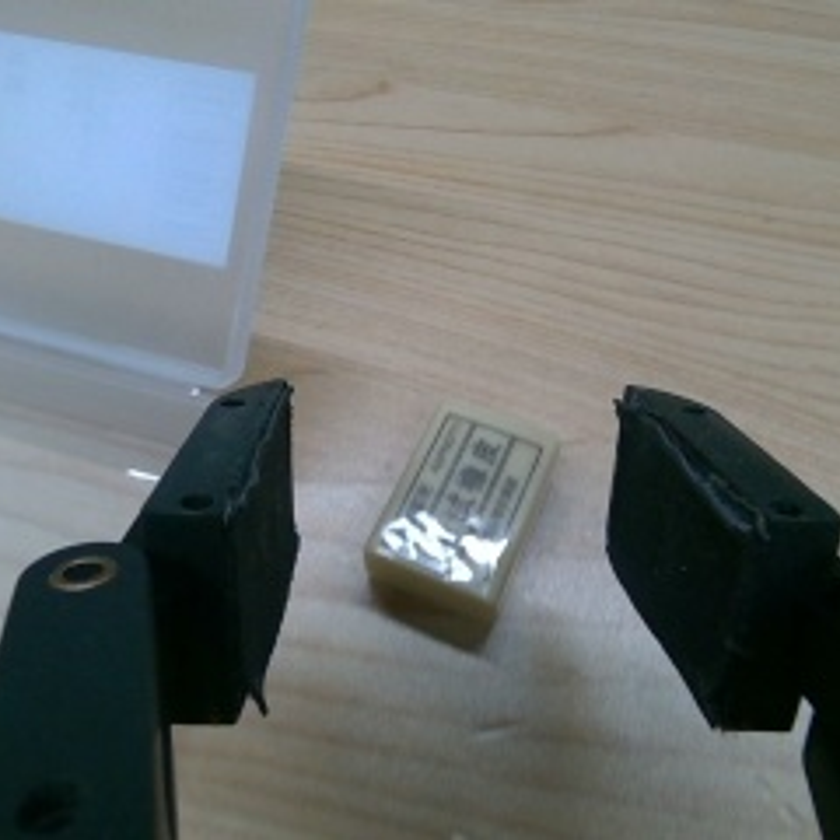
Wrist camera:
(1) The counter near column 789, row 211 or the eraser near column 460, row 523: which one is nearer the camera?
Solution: That would be the eraser.
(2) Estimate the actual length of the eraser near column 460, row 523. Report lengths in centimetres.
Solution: It's about 3.3 centimetres long.
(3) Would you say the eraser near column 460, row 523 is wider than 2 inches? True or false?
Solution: False
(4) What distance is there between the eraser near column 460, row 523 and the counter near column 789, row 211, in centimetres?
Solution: roughly 11.9 centimetres
